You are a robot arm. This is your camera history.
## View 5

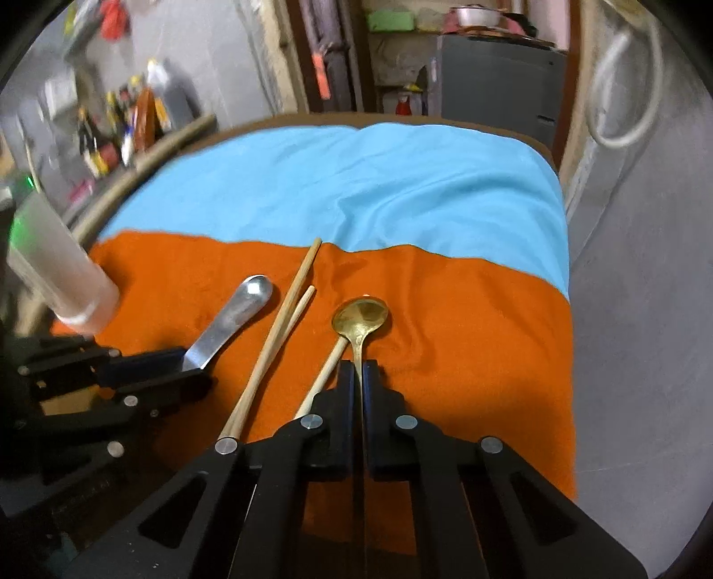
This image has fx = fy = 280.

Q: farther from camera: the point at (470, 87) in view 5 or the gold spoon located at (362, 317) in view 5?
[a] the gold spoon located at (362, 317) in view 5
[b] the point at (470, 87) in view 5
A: [b] the point at (470, 87) in view 5
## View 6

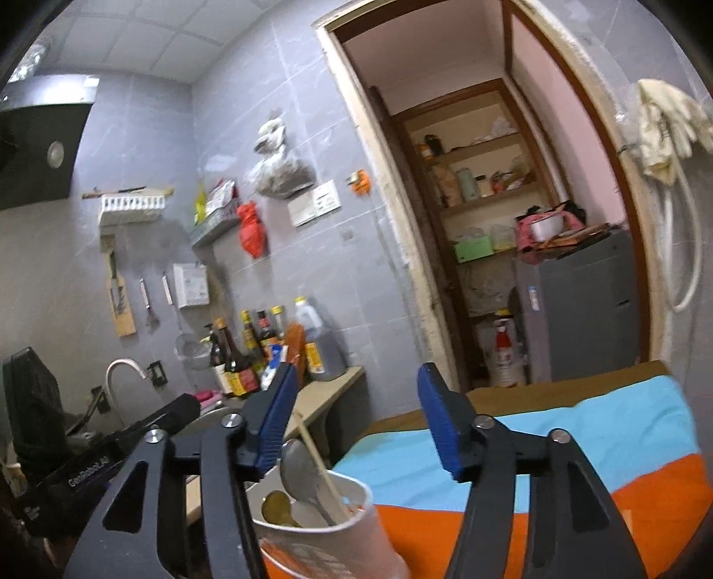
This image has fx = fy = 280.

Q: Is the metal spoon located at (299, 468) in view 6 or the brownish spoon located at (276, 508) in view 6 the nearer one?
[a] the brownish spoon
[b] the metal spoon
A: [a] the brownish spoon
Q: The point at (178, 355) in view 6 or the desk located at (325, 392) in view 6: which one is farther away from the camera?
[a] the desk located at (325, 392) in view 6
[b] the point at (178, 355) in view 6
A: [b] the point at (178, 355) in view 6
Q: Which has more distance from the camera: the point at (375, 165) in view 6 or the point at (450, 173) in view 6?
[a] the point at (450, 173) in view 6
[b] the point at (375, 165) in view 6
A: [a] the point at (450, 173) in view 6
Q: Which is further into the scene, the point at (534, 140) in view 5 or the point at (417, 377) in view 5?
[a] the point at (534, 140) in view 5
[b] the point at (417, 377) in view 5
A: [a] the point at (534, 140) in view 5
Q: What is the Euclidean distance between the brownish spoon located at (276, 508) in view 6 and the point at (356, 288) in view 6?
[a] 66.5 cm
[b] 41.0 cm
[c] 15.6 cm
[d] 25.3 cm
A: [a] 66.5 cm
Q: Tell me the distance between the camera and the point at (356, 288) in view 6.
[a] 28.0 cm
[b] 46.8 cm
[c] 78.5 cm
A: [c] 78.5 cm
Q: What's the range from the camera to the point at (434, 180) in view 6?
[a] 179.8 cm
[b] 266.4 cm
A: [a] 179.8 cm
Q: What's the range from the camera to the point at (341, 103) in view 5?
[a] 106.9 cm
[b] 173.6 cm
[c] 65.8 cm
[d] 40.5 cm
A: [a] 106.9 cm
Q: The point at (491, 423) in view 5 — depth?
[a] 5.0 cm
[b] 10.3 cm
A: [b] 10.3 cm
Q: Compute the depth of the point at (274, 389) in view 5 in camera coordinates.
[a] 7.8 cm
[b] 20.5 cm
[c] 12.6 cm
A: [c] 12.6 cm
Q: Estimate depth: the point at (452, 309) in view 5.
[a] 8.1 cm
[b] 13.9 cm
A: [b] 13.9 cm
